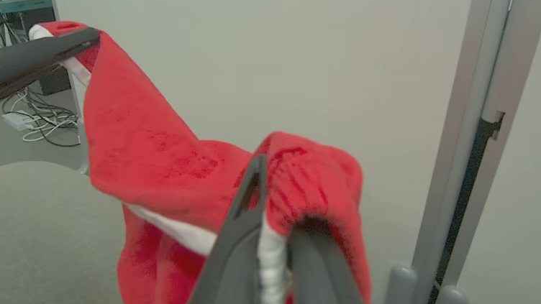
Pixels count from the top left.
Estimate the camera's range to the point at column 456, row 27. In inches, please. Roughly 14.4 in.
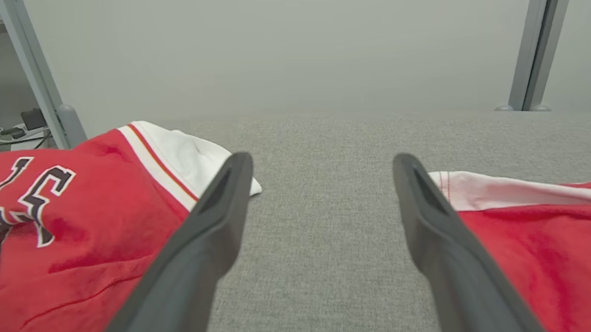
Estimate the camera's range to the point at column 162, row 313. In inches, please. Roughly 2.7 in.
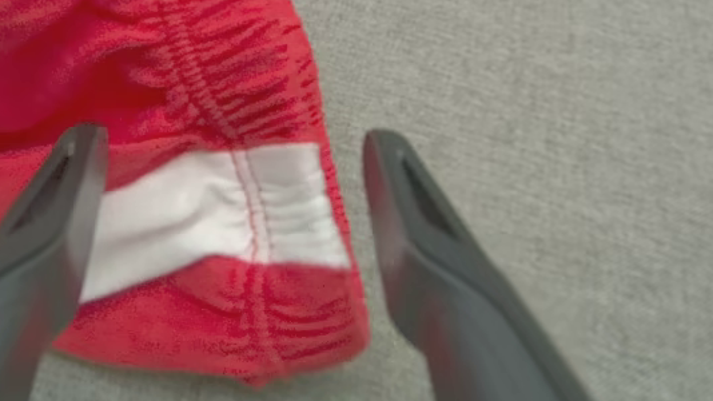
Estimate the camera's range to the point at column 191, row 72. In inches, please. Roughly 4.3 in.
